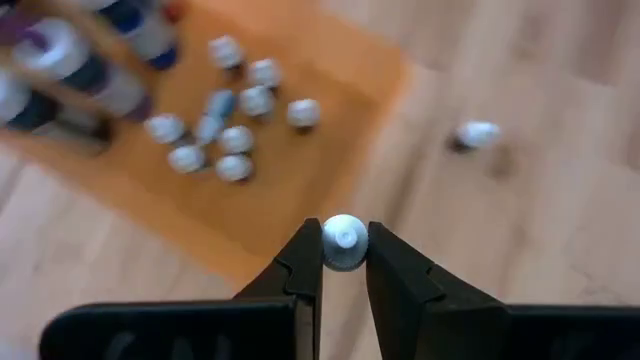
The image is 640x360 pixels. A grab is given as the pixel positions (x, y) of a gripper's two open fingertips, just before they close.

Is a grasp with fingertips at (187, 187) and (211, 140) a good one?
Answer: Yes

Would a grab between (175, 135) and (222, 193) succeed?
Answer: No

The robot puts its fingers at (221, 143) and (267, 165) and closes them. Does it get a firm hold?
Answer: Yes

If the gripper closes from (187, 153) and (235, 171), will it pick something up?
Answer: No

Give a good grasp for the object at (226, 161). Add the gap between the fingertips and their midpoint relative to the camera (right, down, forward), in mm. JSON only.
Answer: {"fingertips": [[226, 121], [258, 199]], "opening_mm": 69, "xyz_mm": [-65, -19, 261]}

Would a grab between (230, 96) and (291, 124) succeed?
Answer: Yes

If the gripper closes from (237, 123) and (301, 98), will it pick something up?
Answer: No

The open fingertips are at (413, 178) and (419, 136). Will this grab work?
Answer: No

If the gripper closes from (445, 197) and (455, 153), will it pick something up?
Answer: No

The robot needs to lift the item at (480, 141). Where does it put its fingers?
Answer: [[457, 163], [469, 120]]

